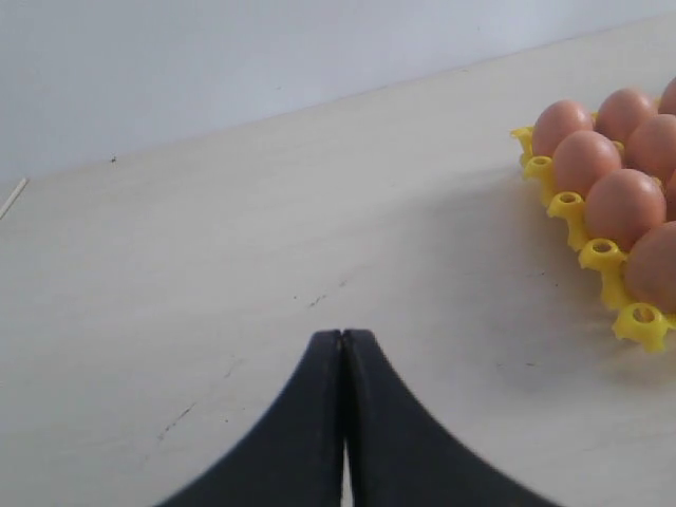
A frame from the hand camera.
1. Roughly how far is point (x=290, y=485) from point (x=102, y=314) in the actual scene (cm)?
39.3 cm
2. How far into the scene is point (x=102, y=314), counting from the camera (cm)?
41.1 cm
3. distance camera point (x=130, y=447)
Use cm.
30.4 cm
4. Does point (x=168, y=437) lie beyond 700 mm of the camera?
No
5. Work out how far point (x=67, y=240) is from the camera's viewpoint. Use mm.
516 mm
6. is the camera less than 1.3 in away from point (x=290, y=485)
No
